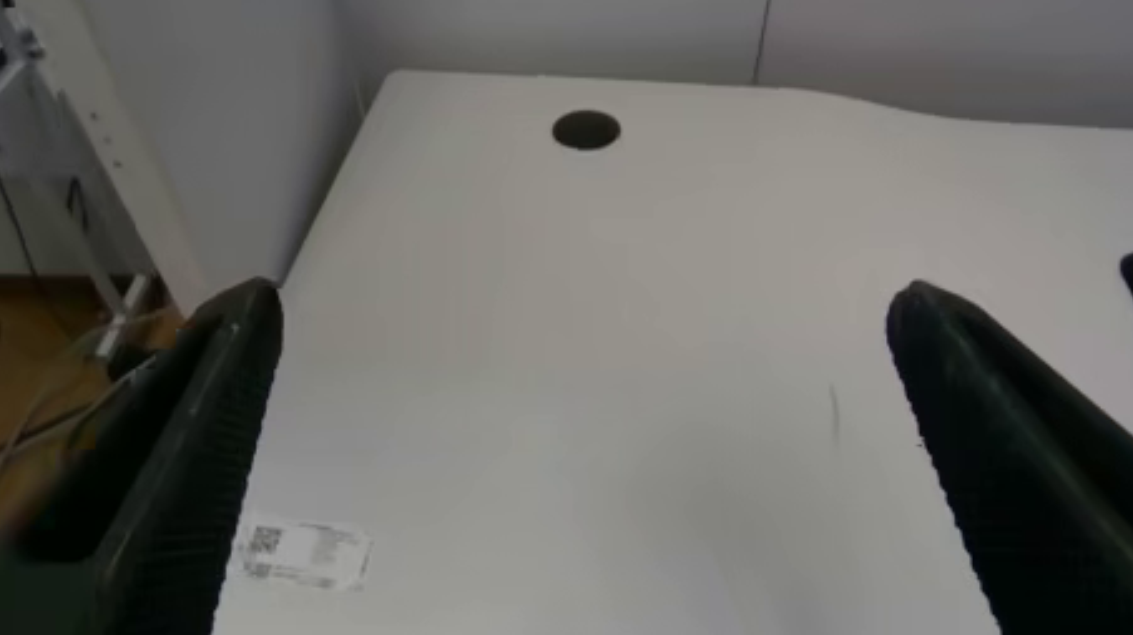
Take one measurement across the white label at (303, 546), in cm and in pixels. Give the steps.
True span ≈ 3.3 cm
Endpoints: (297, 583), (308, 524)
Apparent span = √((308 - 297)² + (583 - 524)²) = 60 px
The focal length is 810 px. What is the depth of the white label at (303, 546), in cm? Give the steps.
Depth = focal length · true span / apparent span = 810 · 3.3 / 60 = 44.5 cm
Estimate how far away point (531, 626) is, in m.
0.422
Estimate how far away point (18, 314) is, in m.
1.719
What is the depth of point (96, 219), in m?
1.501
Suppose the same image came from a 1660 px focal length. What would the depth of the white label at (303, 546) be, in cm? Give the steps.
Depth = focal length · true span / apparent span = 1660 · 3.3 / 60 = 91.3 cm
